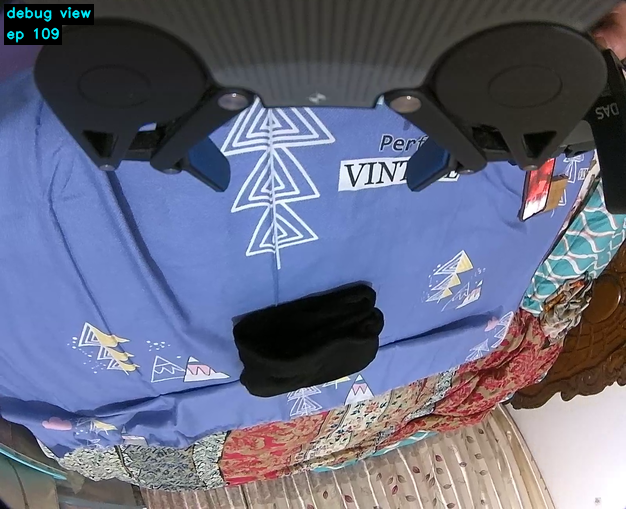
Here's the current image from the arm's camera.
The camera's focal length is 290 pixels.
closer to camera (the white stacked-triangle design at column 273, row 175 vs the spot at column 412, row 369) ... white stacked-triangle design at column 273, row 175
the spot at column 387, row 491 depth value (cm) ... 104
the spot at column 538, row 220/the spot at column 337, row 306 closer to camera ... spot at column 337, row 306
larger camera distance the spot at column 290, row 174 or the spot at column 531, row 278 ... spot at column 531, row 278
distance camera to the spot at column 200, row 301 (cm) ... 33
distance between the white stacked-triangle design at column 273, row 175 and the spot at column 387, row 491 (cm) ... 146
